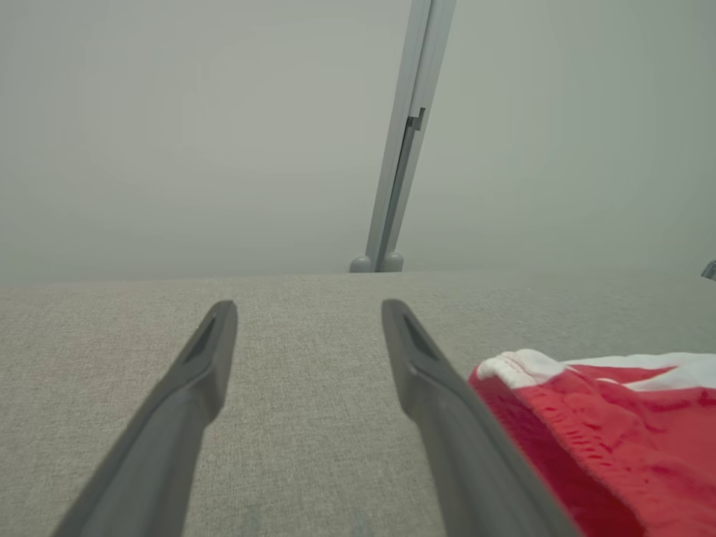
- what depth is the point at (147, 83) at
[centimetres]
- Approximately 46.4 centimetres
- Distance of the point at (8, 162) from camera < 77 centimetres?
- Yes
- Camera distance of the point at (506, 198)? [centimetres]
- Approximately 75.9 centimetres
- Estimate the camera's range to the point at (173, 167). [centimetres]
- Approximately 52.3 centimetres
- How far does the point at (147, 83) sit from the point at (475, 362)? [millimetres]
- Approximately 516 millimetres
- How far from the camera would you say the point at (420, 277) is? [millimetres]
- Approximately 403 millimetres
